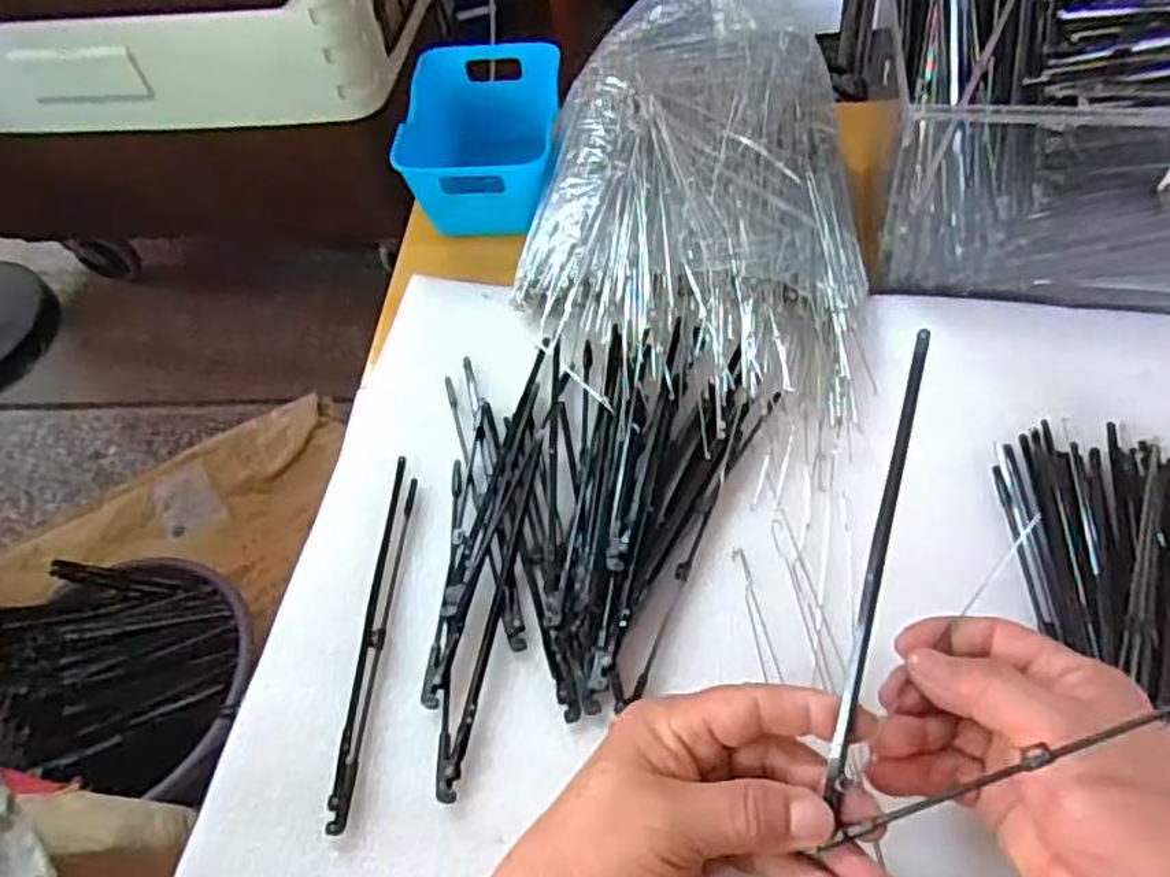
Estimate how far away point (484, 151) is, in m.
0.563
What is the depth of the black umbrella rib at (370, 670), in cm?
39.5
